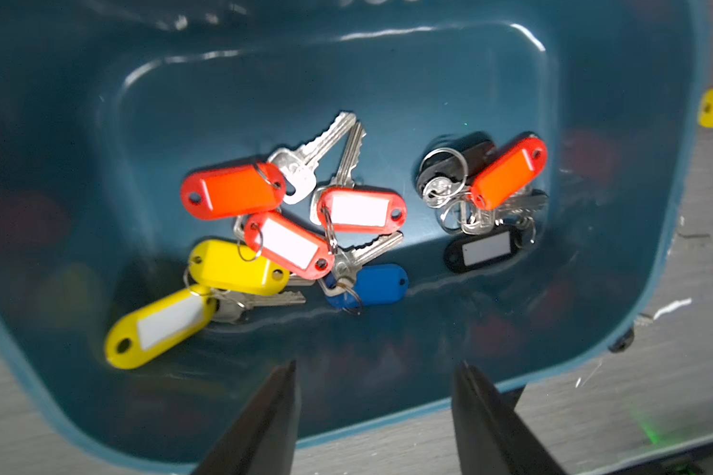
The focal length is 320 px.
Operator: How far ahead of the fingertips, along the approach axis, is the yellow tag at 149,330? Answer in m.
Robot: 0.040 metres
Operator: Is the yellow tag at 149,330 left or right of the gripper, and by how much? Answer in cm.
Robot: Left: 9.4 centimetres
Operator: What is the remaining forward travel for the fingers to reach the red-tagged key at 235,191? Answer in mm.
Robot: 73 millimetres
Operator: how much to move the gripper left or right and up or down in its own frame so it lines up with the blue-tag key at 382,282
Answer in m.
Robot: Right: 0.009 metres, then down: 0.026 metres
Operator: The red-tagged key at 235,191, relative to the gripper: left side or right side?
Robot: Left
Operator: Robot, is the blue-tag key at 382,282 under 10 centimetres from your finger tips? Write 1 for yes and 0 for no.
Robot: 1
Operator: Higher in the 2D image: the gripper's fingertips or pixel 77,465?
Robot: The gripper's fingertips
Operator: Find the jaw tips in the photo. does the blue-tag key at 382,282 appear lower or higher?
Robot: Higher
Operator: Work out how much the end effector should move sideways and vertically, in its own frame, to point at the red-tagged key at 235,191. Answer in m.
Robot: Left: 0.060 metres, then up: 0.028 metres
